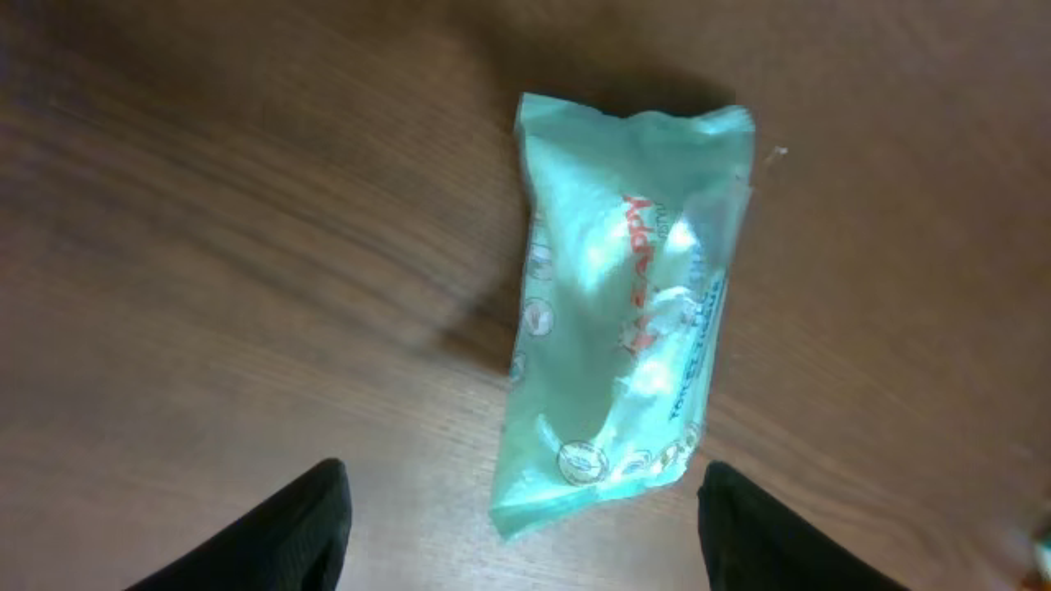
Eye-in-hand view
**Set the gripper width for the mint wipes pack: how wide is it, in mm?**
About 53 millimeters across.

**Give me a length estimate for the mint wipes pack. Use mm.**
103 millimeters.

